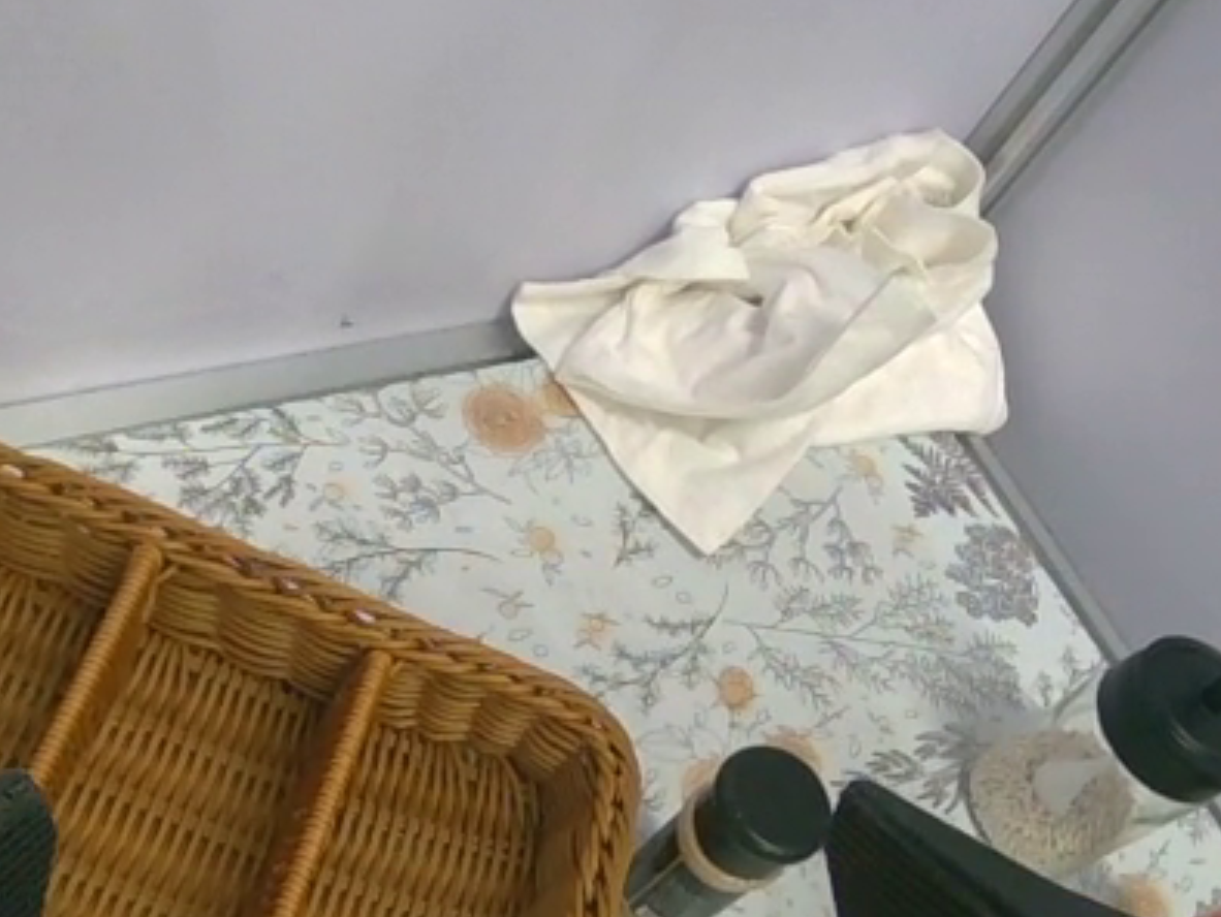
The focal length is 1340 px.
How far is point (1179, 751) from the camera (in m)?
0.500
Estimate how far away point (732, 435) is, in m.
0.626
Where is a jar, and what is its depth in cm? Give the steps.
Pixel: (1098, 766)
Opposite edges: (1098, 670), (1175, 815)
Apparent span = √((1175 - 1098)² + (815 - 670)²) = 164 px
Physical span ≈ 6.2 cm
Depth = focal length · physical span / apparent span = 1340 · 6.2 / 164 = 50.7 cm
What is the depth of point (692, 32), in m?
0.547
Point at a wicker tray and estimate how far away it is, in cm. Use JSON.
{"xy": [268, 881], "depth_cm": 45.6}
